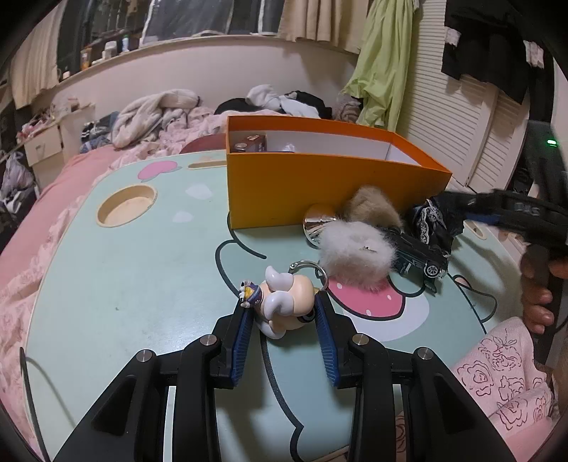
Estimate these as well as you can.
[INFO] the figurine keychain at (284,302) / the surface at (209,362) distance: 4.7 centimeters
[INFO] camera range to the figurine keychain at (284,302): 10.2 centimeters
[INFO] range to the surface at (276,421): 8.6 centimeters
